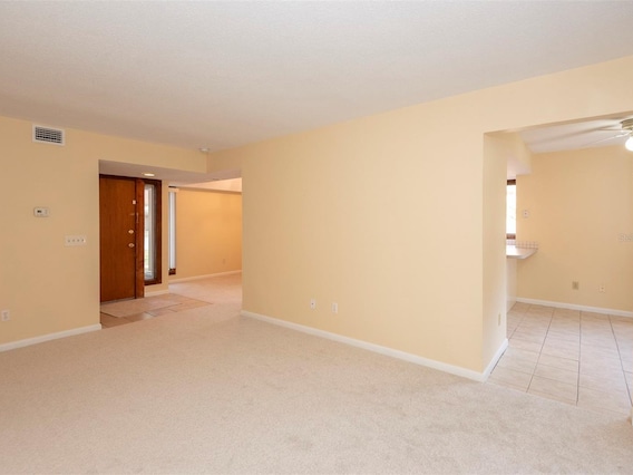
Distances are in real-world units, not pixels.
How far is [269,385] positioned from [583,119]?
3.23 m

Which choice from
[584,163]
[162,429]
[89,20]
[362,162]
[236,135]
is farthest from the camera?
[584,163]

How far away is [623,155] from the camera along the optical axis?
5.15 meters

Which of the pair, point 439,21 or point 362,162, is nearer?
point 439,21

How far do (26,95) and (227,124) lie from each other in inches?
72.6

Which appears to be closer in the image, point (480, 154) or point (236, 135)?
point (480, 154)

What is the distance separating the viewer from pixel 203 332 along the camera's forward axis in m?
4.29

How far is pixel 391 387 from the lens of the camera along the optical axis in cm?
293

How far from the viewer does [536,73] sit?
266 cm

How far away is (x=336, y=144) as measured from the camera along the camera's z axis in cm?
399

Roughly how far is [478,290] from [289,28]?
256cm

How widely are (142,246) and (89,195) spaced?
2.24 meters

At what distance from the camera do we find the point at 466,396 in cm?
281

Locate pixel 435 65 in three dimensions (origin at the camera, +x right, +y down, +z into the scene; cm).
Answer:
(85, -124, 251)

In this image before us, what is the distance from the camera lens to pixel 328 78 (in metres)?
2.70

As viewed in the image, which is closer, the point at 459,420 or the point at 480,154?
the point at 459,420

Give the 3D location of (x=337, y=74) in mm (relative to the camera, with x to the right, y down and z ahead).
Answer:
(153, -1249, 2629)

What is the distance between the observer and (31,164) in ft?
12.5

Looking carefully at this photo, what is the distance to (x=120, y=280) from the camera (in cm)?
609

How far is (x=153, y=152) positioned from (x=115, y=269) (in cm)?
244

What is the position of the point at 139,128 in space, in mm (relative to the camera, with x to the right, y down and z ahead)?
(-2168, -1330, 4100)

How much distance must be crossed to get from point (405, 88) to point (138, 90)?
7.49 feet

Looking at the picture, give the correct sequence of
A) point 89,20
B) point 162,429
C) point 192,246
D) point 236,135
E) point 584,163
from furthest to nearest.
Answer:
point 192,246 > point 584,163 > point 236,135 > point 162,429 > point 89,20
